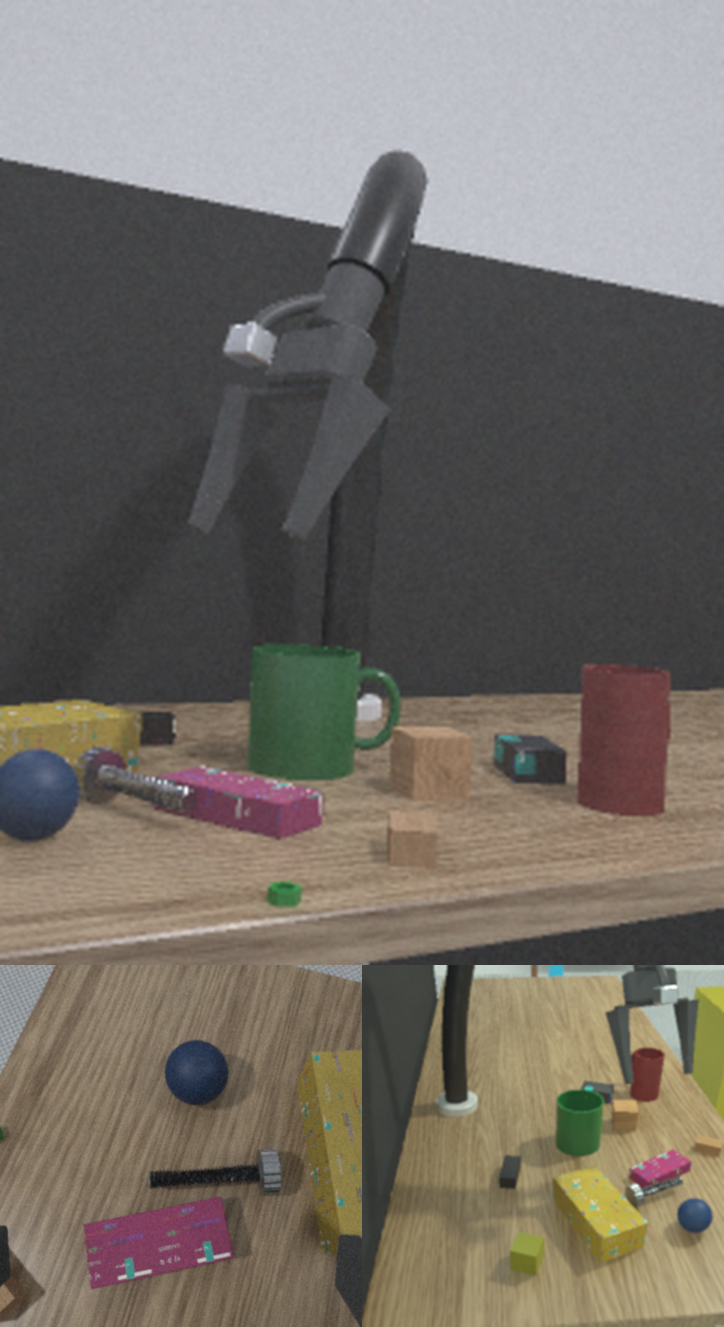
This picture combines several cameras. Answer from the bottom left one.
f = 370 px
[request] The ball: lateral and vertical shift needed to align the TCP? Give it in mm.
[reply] Right 1mm, up 62mm
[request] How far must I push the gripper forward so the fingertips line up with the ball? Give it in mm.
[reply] Approx. 189mm
